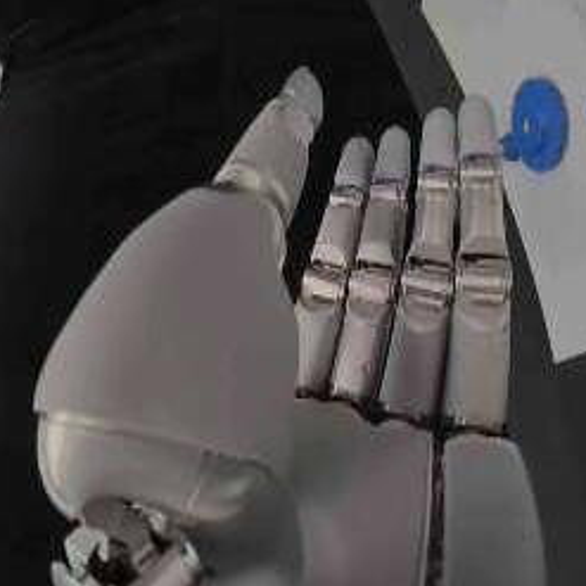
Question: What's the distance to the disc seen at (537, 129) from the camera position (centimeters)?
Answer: About 16.3 centimeters

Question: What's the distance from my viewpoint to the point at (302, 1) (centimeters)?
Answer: About 95.3 centimeters

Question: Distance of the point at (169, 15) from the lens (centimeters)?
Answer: About 101.7 centimeters

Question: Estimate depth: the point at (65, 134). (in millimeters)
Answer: About 948 millimeters

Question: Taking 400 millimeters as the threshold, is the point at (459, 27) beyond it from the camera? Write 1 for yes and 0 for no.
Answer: 0

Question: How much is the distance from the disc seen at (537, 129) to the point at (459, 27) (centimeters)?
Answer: About 15.6 centimeters

